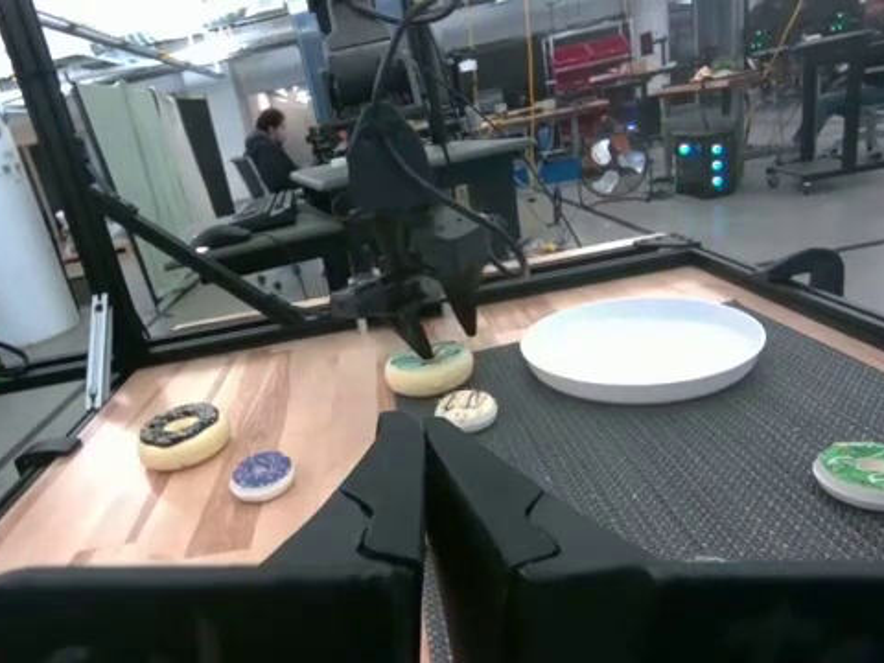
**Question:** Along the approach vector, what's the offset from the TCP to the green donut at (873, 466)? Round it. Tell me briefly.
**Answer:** 7 inches forward.

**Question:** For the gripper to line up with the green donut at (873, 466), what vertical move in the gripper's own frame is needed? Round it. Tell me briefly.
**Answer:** Roughly 5 inches down.

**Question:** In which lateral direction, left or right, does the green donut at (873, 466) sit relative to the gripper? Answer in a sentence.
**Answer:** For the green donut at (873, 466), it's right.

